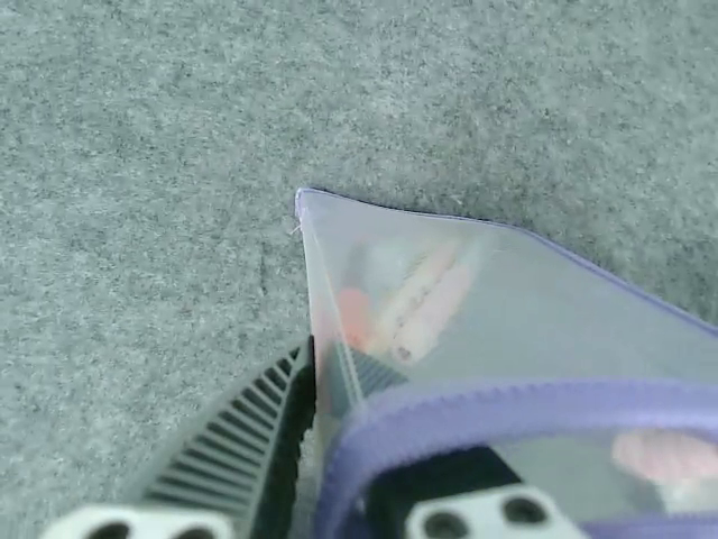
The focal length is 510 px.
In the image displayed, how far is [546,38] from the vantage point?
0.311m

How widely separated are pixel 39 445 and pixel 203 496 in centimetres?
22.1

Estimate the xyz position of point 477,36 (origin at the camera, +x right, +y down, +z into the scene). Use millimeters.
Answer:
(72, -139, 304)

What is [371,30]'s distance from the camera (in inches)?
11.56

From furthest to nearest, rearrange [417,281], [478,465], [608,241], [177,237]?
[608,241], [177,237], [417,281], [478,465]

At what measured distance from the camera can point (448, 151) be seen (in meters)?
0.294

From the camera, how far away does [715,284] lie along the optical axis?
1.026 ft

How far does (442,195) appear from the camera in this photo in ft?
0.954

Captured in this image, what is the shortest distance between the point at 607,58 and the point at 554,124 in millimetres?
57

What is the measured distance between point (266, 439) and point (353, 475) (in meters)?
0.018

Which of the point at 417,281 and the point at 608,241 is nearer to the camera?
the point at 417,281

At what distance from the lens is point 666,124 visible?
318 millimetres

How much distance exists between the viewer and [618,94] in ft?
1.032

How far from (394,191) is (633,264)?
151 mm

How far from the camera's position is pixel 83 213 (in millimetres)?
263

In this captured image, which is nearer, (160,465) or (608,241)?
(160,465)

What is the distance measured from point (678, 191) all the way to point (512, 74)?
0.126m

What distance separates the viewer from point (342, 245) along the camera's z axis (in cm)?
24.9

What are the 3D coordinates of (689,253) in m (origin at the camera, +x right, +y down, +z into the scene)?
(0.204, -0.010, 0.312)

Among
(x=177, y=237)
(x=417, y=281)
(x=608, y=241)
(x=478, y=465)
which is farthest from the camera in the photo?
(x=608, y=241)

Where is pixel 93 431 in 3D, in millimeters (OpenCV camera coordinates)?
(-132, 81, 254)

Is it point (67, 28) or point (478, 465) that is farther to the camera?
point (67, 28)

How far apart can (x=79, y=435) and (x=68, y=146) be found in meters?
0.147
